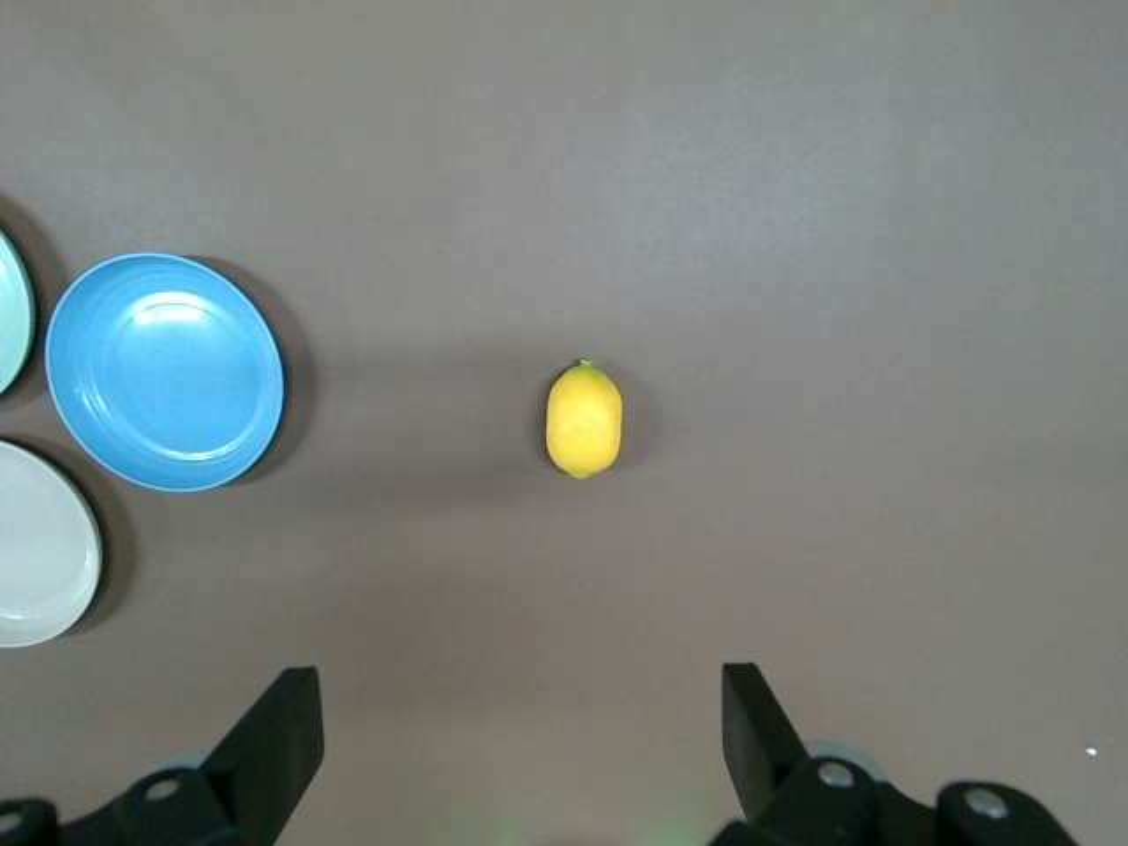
| the yellow lemon physical width | 6.0 centimeters |
| the yellow lemon real-world length | 9.3 centimeters |
| the blue plate depth value | 57.4 centimeters |
| the yellow lemon depth value | 51.3 centimeters |
